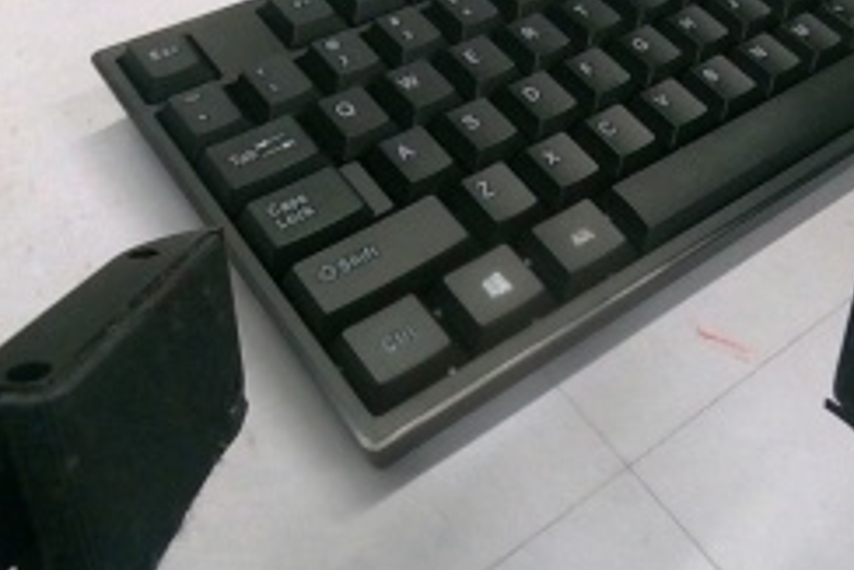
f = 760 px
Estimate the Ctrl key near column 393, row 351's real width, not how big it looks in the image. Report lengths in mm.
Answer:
I'd say 20 millimeters.
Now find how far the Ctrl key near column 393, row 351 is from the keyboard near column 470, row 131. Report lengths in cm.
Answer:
I get 6.2 centimeters.
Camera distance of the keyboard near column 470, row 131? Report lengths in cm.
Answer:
Somewhere near 17.8 centimeters.
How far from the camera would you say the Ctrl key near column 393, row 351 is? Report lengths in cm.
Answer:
I'd estimate 14.7 centimeters.
